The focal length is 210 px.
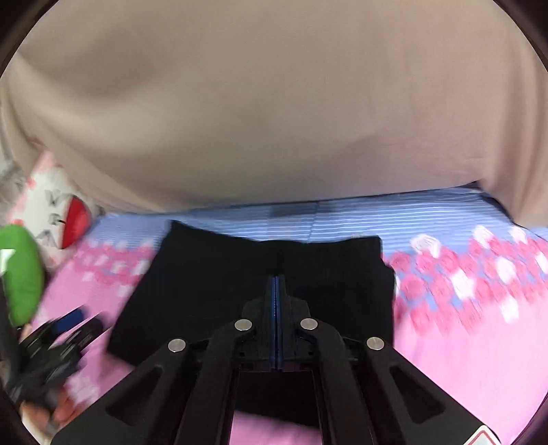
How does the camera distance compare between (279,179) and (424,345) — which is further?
(279,179)

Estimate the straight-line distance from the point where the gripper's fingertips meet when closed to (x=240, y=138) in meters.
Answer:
0.121

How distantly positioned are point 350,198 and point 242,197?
143mm

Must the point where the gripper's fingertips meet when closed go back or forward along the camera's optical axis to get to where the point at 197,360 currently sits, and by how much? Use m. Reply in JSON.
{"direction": "back", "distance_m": 0.067}

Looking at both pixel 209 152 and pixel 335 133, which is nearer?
pixel 335 133

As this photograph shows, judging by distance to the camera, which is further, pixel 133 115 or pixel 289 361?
pixel 133 115

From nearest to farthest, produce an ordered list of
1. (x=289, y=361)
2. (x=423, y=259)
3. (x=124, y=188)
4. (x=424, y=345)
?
(x=289, y=361)
(x=424, y=345)
(x=423, y=259)
(x=124, y=188)

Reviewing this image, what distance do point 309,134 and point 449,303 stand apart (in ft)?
0.678

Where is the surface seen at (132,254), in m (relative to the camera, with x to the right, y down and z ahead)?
(-0.272, 0.047, 0.338)

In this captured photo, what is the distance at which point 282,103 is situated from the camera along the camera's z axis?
0.132 metres

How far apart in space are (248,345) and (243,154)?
0.157 metres

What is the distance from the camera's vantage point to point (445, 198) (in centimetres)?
22.0

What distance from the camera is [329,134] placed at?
0.151 meters

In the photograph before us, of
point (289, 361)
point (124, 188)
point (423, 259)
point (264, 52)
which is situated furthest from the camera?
point (124, 188)

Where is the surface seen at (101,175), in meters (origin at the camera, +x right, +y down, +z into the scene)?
(-0.310, -0.098, 0.274)

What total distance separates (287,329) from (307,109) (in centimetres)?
14.0

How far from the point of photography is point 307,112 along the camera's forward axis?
0.136 metres

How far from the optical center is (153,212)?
38.1 cm

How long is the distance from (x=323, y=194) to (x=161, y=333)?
0.242m

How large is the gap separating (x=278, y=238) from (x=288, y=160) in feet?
0.379

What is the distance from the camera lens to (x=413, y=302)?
6.42 inches

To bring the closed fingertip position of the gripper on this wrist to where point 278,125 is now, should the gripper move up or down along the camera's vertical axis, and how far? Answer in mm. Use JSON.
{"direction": "up", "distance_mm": 117}

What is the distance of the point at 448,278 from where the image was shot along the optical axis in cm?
16.2

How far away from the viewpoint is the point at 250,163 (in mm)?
190

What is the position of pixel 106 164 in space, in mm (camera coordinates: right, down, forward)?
(-235, -92, 217)

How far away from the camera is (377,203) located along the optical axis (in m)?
0.254

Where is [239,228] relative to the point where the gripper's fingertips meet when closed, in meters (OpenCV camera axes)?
(-0.051, -0.039, 0.174)
